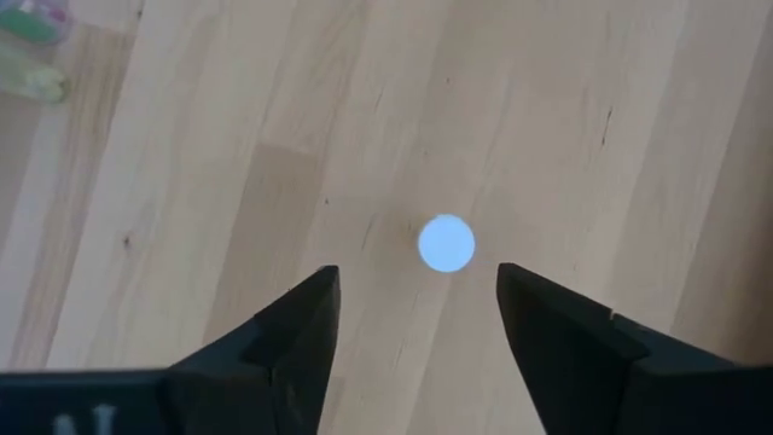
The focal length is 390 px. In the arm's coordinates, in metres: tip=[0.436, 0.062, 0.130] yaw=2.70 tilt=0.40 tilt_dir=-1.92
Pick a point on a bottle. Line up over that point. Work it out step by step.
Bottle: at (33, 18)
Going straight down, the gripper lands at: (409, 250)
Offset right in the picture ≈ -0.223 m
Offset up in the picture ≈ 0.137 m
Picture right, in the arm's axes = (cos(yaw), sin(yaw)) = (cos(2.70), sin(2.70)) = (-0.904, 0.427)
Picture up, in the arm's axes = (-sin(yaw), cos(yaw)) = (-0.427, -0.904)
Move = offset right · picture right + offset up · picture up = -0.223 · (-0.904, 0.427) + 0.137 · (-0.427, -0.904) = (0.143, -0.219) m
New position = tip + move = (0.436, 0.062) + (0.143, -0.219) = (0.579, -0.157) m
Distance to move = √(0.143² + (-0.219)²) = 0.262 m
Lined up already (within 0.02 m)? 0.262 ≥ 0.02, so no
